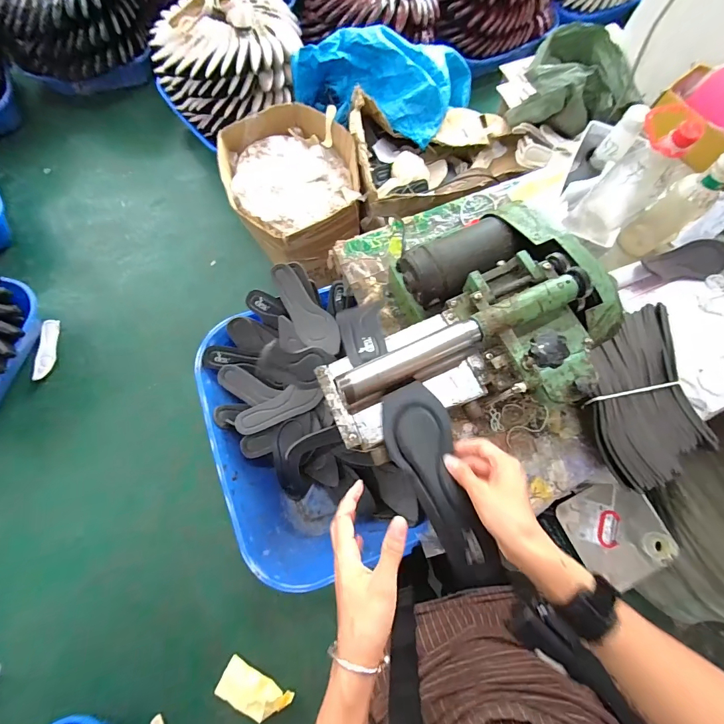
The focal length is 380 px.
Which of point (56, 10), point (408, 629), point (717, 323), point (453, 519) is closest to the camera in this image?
point (453, 519)

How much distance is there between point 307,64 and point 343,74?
0.417ft

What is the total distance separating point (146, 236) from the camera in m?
1.521

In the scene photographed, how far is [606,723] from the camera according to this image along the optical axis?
1.091 feet

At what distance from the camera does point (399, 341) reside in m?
0.494

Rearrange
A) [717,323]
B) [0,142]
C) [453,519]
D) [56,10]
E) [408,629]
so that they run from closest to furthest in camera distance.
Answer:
[453,519] < [408,629] < [717,323] < [56,10] < [0,142]

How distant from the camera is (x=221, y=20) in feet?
4.084

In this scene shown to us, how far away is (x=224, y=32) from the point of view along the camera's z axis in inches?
48.38

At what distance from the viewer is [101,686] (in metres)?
1.132

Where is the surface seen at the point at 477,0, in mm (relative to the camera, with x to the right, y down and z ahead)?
(452, -1412, 1466)

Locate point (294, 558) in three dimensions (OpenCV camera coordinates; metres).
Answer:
(-0.138, 0.404, 0.771)

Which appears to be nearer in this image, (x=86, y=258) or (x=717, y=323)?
(x=717, y=323)

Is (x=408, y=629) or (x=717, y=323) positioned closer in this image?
(x=408, y=629)

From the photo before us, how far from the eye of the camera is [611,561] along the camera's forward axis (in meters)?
0.916

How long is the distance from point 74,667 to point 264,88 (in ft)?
6.581

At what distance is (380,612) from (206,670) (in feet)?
4.003

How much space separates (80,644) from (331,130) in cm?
181.5

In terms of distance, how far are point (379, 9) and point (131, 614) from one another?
223.6 centimetres

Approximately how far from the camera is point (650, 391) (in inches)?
25.20

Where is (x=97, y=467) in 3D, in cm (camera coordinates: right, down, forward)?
(-96.9, 38.8, 137.4)

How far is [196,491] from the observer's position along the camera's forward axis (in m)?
1.328

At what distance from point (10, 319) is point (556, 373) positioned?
1.536 meters
